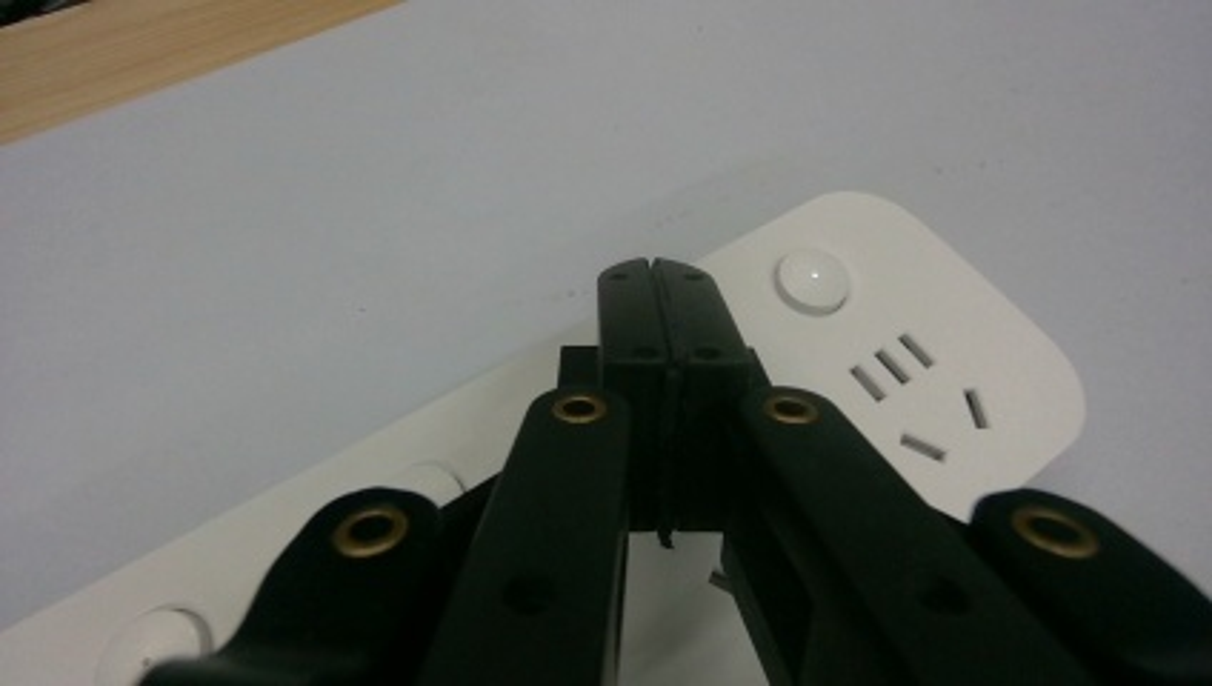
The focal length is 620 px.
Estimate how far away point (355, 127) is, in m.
0.19
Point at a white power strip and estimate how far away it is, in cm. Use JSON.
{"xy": [876, 324], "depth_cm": 12.2}
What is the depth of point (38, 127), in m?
0.20
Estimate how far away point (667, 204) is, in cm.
17.7
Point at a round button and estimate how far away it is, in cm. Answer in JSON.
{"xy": [810, 275], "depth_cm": 12.5}
